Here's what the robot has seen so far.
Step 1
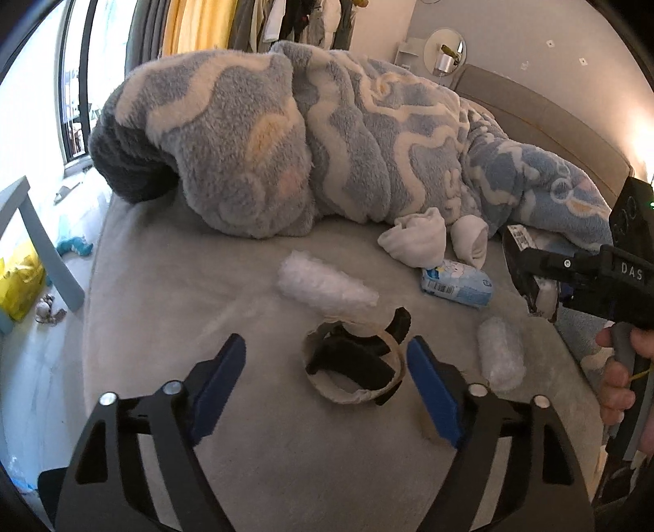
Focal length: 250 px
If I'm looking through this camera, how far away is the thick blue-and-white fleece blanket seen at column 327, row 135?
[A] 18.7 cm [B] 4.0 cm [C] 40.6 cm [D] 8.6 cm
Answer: A
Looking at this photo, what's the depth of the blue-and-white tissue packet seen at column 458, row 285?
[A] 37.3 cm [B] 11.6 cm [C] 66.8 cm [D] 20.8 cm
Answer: D
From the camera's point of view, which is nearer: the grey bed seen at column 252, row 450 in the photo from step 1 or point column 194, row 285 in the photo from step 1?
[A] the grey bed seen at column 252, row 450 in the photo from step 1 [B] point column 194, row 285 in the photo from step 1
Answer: A
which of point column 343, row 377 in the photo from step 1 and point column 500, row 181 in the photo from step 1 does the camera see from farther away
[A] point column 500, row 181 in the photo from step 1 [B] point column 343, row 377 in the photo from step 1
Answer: A
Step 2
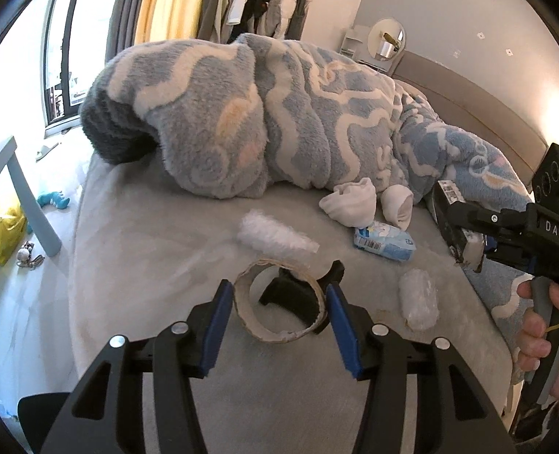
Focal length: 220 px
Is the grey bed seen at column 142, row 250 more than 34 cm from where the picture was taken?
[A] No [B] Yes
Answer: A
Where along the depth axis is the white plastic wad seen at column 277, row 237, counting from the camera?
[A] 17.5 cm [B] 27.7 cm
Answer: A
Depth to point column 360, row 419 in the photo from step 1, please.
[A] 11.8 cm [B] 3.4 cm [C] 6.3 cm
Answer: A
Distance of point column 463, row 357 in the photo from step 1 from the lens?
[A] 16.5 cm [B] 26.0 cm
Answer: A
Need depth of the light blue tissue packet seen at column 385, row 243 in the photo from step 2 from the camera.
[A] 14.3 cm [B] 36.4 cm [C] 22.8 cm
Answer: C
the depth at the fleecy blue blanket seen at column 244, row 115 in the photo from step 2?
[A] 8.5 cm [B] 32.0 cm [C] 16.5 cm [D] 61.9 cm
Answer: C
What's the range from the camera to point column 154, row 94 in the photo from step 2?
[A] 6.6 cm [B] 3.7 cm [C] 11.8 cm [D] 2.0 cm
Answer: C
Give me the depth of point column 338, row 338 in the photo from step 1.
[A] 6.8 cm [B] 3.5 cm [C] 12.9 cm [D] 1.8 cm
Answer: C
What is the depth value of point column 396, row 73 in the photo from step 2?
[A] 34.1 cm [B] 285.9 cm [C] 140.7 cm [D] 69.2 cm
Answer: C
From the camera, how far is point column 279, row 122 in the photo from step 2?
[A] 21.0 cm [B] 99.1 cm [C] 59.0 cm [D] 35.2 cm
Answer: A
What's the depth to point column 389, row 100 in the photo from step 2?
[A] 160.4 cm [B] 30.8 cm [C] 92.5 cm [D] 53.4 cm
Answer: B
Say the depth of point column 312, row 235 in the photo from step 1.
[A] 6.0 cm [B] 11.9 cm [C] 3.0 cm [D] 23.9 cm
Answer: D
